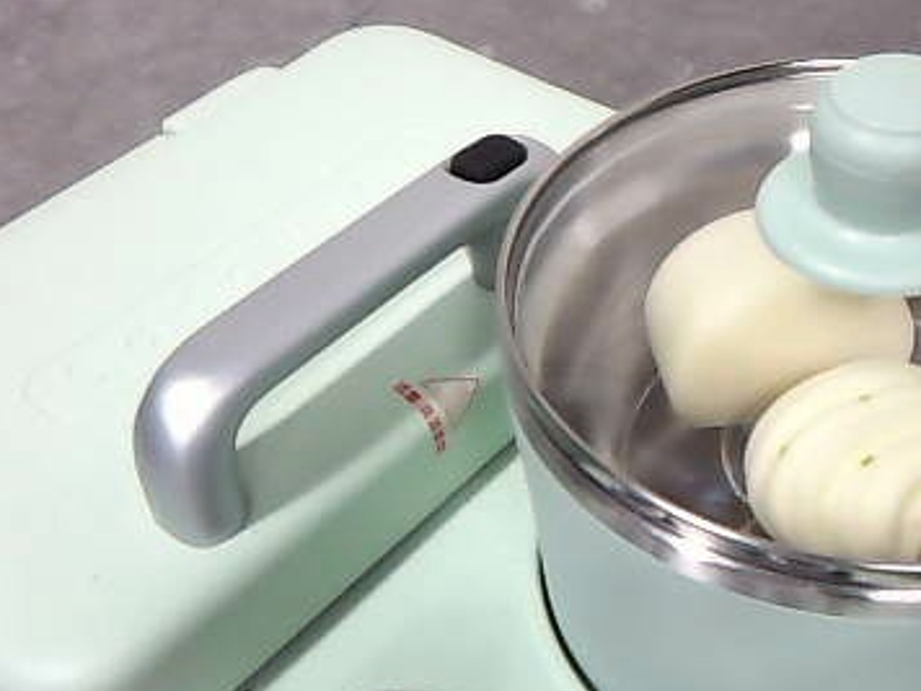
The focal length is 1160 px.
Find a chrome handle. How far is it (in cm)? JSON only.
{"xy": [459, 205], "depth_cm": 29.4}
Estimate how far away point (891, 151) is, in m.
0.207
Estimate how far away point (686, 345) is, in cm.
27.8
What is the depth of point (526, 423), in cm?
22.9
